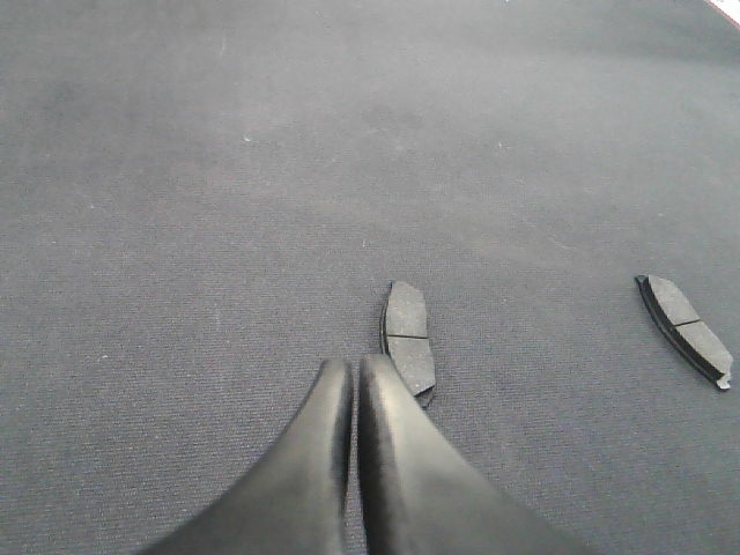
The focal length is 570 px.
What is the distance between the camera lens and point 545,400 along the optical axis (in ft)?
1.36

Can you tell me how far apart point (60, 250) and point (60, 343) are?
3.31 inches

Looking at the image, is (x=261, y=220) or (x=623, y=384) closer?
(x=623, y=384)

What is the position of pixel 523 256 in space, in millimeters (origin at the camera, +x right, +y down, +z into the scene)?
(150, 4, 514)

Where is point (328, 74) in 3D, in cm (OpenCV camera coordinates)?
(-3.2, -20.8, 67.2)

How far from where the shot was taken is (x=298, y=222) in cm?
49.4

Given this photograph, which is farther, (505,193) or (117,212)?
(505,193)

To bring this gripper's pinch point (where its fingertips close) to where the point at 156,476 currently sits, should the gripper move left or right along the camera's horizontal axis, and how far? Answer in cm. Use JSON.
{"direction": "left", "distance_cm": 11.6}

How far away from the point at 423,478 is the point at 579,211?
54.9 cm

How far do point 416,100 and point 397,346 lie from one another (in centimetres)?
35.7

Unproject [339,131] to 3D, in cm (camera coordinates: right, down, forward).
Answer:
(-1.8, -12.6, 59.6)

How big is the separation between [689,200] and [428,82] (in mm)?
321

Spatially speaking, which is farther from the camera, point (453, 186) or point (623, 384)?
point (453, 186)

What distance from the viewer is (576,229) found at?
553mm

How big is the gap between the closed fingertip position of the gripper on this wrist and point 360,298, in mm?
327

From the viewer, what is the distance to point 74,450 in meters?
0.33

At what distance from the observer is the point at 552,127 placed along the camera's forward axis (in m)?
0.67

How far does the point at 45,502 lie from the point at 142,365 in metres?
0.09

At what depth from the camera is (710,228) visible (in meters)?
0.59

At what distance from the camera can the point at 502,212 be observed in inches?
21.74

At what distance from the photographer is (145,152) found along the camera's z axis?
52.2 cm

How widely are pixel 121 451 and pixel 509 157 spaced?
46.7cm

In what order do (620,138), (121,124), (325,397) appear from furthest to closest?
(620,138) → (121,124) → (325,397)

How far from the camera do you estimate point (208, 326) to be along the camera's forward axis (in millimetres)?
406

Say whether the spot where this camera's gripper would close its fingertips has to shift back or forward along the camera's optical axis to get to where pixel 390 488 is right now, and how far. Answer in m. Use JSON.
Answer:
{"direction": "back", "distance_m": 0.048}

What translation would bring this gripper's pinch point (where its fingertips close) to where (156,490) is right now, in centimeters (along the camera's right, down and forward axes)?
(-11.4, 10.6, 20.7)

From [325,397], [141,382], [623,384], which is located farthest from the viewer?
[623,384]
